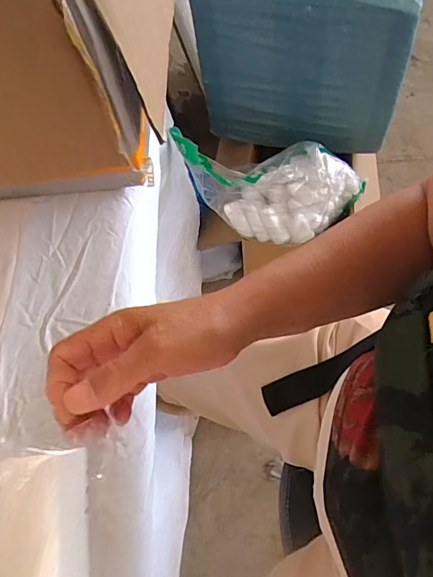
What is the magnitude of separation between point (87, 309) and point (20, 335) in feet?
0.195

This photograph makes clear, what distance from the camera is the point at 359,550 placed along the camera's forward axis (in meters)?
0.314

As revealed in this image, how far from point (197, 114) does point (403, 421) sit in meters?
1.332

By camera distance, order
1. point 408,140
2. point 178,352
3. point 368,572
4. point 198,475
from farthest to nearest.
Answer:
1. point 408,140
2. point 198,475
3. point 368,572
4. point 178,352

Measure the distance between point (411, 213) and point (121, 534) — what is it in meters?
0.326

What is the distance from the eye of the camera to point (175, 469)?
849mm

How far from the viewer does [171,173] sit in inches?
30.77

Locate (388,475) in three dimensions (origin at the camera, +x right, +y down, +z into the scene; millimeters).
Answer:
(98, 106, 242)

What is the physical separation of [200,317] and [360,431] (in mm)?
164

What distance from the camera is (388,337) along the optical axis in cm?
26.7

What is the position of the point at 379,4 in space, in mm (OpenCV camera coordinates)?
(285, -498, 694)

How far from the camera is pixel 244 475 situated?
91.3 cm

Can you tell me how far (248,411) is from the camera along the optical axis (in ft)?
1.579

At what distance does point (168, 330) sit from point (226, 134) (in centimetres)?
87.2

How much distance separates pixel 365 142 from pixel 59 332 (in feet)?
2.761

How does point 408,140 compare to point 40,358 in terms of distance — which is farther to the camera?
point 408,140

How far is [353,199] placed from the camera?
92.1 cm

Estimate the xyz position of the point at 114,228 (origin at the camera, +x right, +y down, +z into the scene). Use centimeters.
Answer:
(-10.4, -6.4, 45.1)

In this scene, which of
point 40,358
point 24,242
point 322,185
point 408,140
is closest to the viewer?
point 40,358

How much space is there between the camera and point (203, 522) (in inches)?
34.29

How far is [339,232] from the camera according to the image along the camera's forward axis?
0.319 meters

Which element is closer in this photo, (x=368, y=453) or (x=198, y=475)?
(x=368, y=453)

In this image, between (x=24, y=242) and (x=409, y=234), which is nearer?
(x=409, y=234)
